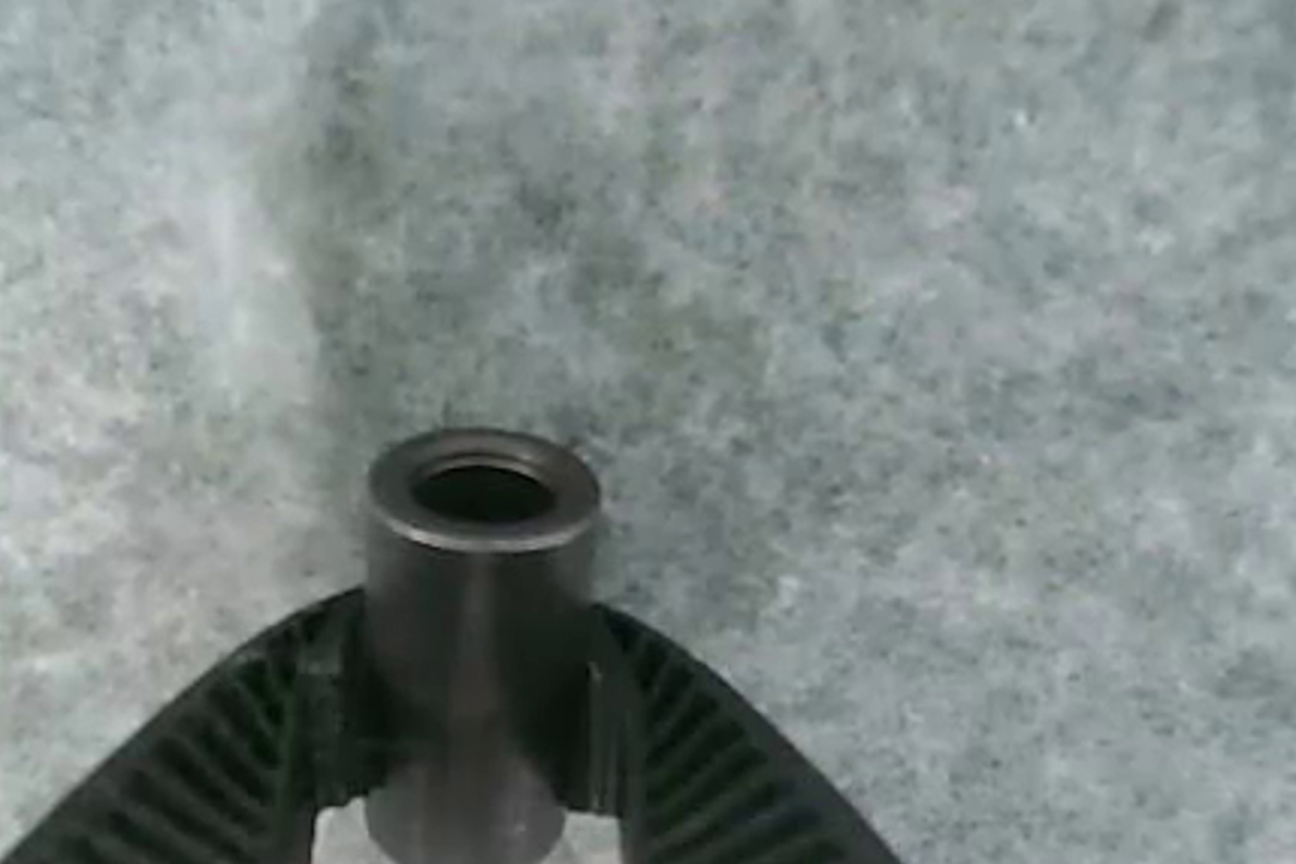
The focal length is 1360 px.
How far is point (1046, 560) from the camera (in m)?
0.13
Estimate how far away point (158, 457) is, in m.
0.13
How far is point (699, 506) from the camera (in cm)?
12.8
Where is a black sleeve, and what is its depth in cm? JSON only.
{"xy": [478, 602], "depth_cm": 10.5}
